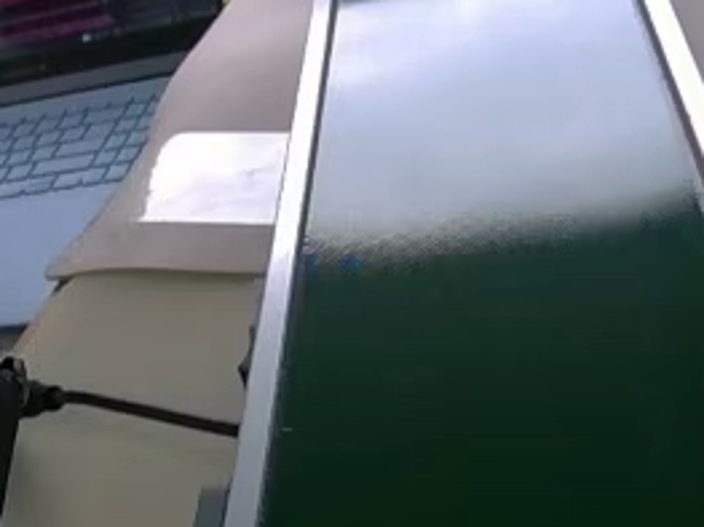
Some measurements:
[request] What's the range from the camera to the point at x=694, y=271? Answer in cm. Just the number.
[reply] 14.9
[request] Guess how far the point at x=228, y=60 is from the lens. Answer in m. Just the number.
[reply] 0.407
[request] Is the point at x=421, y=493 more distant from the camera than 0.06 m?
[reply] yes
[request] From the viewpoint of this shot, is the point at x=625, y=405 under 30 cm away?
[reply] yes
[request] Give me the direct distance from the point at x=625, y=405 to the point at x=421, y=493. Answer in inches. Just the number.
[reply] 1.1
